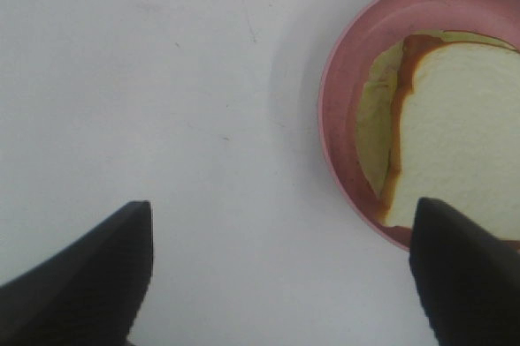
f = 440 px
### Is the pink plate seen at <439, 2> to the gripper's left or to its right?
Right

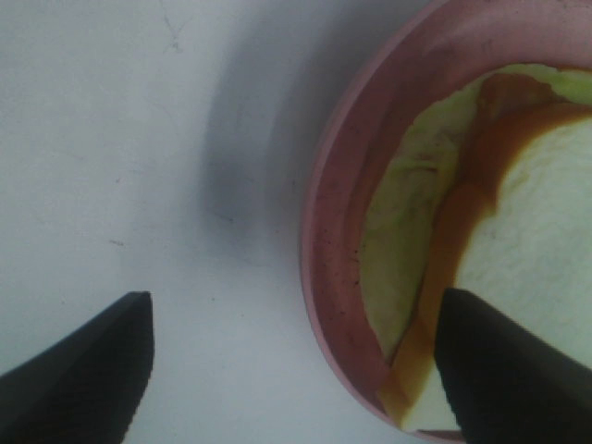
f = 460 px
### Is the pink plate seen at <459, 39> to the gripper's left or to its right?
Right

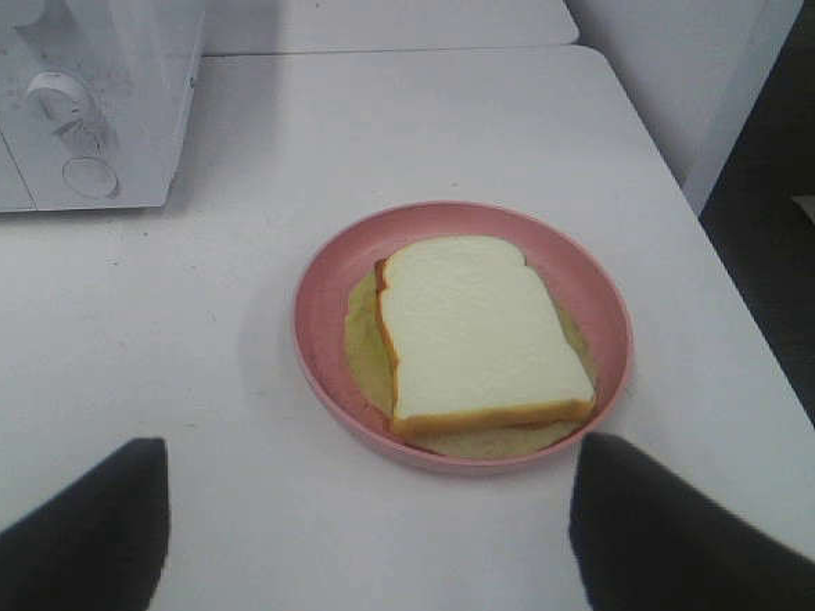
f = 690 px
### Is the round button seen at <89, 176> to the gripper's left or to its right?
Left

